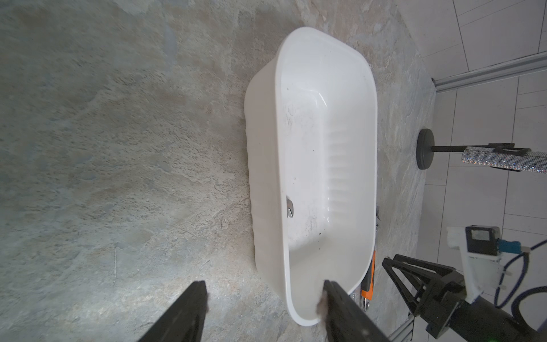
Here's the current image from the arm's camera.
From the fingertips, how would one move along the gripper's axes to arrive at the white storage box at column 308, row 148? A rough figure will do. Use a full sentence.
Answer:
For the tool tip to get to the white storage box, move it 5 centimeters to the right, 1 centimeter up and 17 centimeters forward.
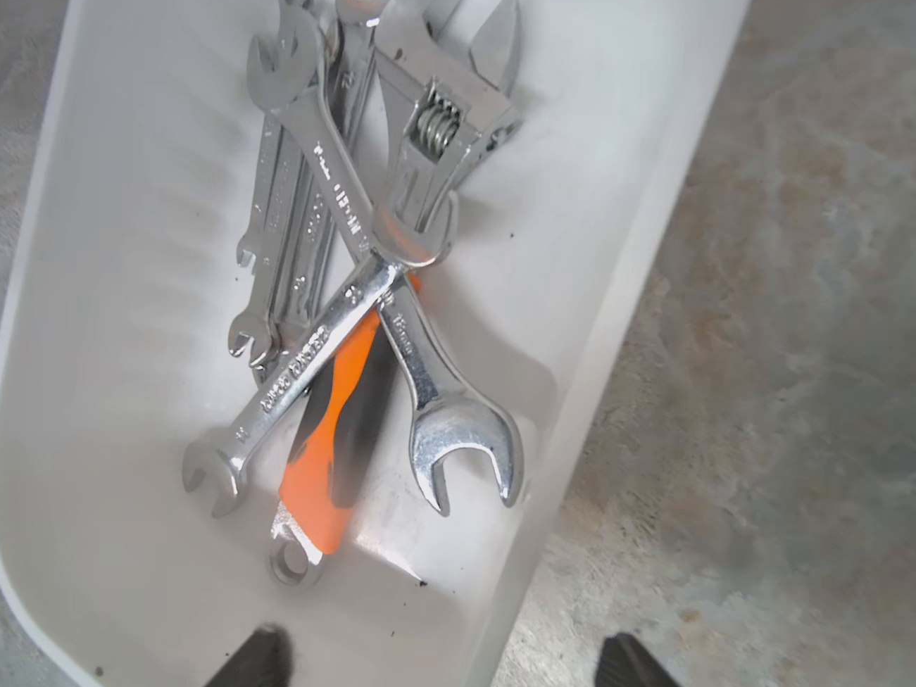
From the fingertips, how would one move along the gripper's axes to arrive at the wrenches at column 346, row 221? A rough figure will do. Use a full sentence.
Answer:
For the tool tip to get to the wrenches at column 346, row 221, move it 4 centimeters to the left, 6 centimeters up and 11 centimeters forward.
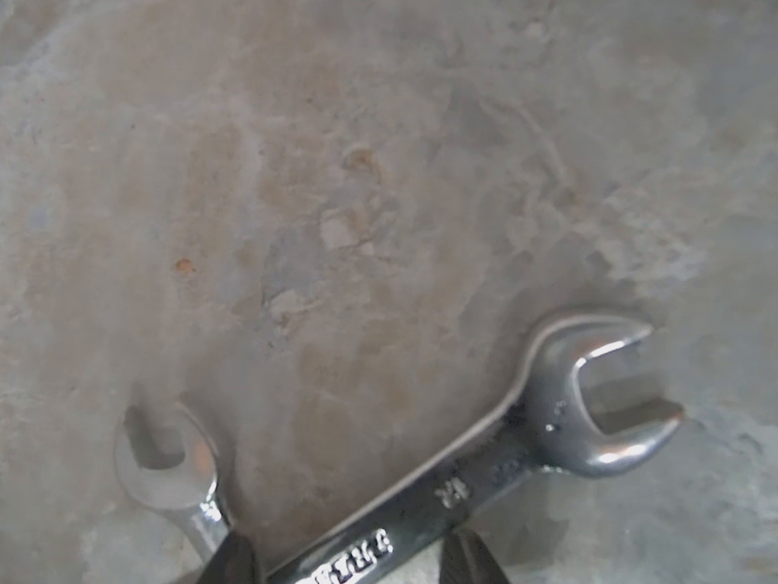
From the fingertips, how would one move along the gripper's axes to arrive at the silver open-ended wrench at column 464, row 493? A rough figure will do. Use a full sentence.
Answer:
For the tool tip to get to the silver open-ended wrench at column 464, row 493, move it 2 centimeters to the right, 1 centimeter up and 0 centimeters forward.
